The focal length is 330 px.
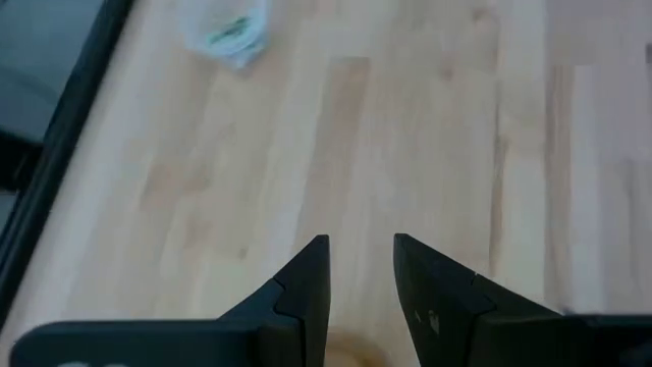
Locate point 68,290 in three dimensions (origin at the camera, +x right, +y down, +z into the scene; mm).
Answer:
(-285, 113, 357)

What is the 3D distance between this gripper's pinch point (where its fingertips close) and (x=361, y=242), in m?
0.22

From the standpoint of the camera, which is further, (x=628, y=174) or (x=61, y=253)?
(x=61, y=253)

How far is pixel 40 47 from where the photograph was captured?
1.65 meters

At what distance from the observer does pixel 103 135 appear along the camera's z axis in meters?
0.41

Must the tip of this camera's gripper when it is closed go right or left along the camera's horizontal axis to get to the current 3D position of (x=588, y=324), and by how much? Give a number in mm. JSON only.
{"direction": "right", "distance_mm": 18}

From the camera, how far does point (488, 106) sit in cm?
34.1

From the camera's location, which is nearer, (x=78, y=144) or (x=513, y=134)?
(x=513, y=134)

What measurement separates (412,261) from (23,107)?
2.14 m

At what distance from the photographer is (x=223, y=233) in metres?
0.35

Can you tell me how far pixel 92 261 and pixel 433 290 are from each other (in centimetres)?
41.0

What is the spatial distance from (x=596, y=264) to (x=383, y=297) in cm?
18.8

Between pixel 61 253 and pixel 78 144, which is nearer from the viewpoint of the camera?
pixel 61 253

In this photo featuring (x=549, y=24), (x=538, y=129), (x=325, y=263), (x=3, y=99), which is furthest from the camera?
(x=3, y=99)

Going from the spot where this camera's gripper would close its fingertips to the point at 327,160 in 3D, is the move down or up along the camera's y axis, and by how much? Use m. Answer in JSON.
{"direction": "up", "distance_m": 0.047}

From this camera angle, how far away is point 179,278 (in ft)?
1.12

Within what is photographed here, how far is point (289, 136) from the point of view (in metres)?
0.37

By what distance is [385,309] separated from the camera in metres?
0.30

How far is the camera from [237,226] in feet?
1.14

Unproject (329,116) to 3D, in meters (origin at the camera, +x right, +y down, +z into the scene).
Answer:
(0.001, -0.078, 0.366)

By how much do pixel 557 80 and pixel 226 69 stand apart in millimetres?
371

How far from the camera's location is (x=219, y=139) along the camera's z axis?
380mm

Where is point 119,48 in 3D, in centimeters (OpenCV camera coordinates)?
(-28.4, -18.9, 44.4)

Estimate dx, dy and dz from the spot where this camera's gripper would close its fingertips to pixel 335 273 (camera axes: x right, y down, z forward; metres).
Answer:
(-0.004, 0.064, 0.209)

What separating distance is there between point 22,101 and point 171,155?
71.26 inches

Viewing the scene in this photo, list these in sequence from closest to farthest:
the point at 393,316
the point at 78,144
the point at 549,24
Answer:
the point at 393,316 < the point at 549,24 < the point at 78,144

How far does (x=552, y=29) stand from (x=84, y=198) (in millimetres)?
565
